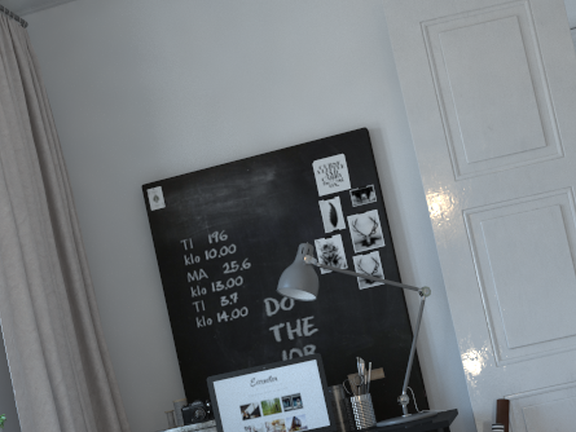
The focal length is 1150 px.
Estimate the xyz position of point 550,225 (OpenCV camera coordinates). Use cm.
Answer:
(99, 4, 435)

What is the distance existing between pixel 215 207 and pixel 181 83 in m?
0.55

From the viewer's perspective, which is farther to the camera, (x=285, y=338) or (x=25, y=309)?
(x=285, y=338)

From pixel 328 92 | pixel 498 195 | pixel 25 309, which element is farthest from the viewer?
pixel 328 92

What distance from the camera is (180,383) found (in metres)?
4.67

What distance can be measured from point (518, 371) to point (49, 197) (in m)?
1.94

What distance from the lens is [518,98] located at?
4.43 meters

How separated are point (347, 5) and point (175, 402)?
1.72m

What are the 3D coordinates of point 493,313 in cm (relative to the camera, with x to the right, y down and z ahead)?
(78, 37, 433)

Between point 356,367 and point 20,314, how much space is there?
133 centimetres

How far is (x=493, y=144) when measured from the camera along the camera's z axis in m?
4.41

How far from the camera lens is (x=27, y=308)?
157 inches

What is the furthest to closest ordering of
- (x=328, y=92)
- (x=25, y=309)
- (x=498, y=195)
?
(x=328, y=92), (x=498, y=195), (x=25, y=309)

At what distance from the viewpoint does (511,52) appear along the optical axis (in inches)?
175

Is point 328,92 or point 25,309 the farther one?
point 328,92

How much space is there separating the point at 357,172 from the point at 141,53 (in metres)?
1.05

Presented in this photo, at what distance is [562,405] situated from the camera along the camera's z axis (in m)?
4.26

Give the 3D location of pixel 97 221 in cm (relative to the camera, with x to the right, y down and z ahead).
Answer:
(-80, 3, 482)

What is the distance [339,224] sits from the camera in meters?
4.56

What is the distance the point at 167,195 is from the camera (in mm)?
4712

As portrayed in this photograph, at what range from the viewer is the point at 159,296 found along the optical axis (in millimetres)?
4732

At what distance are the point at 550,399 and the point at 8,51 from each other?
248cm
